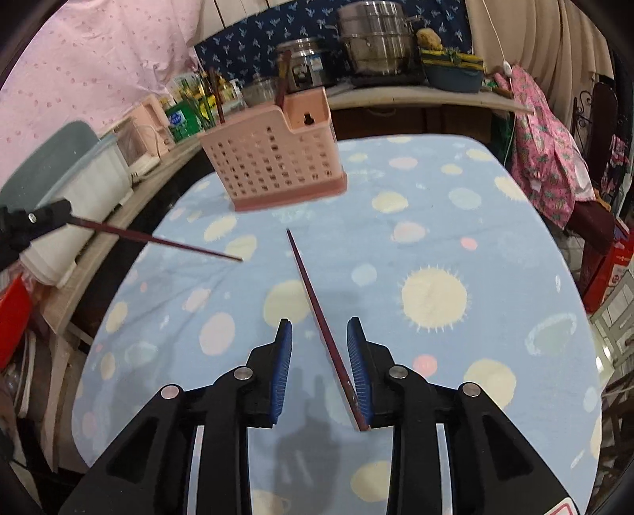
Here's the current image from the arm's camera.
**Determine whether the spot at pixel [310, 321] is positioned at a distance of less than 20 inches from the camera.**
Yes

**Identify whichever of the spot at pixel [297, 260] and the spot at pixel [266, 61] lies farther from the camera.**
spot at pixel [266, 61]

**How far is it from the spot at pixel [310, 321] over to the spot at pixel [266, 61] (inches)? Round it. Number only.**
54

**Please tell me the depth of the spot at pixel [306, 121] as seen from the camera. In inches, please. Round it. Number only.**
12

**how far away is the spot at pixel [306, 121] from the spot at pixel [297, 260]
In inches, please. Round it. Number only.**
8

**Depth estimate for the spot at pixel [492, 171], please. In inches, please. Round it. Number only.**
12

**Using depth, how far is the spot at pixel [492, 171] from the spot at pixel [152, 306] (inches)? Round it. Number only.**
22

